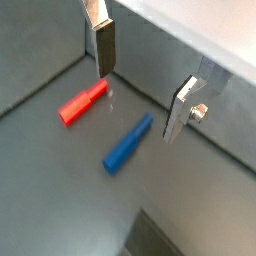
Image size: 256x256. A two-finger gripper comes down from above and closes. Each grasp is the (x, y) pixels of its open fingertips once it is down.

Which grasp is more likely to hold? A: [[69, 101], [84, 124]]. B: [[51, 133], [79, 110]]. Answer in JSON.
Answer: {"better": "A", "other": "finger_hits_object"}

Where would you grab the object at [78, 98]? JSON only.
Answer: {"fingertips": [[70, 99], [87, 123]]}

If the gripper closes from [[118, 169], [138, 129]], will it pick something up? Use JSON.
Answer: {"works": false, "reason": "too_narrow"}

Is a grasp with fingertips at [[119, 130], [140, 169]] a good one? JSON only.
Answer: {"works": true}

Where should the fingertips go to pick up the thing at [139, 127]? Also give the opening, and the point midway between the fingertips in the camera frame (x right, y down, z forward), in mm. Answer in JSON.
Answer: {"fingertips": [[122, 135], [141, 154]], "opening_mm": 39, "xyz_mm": [10, 18, 248]}

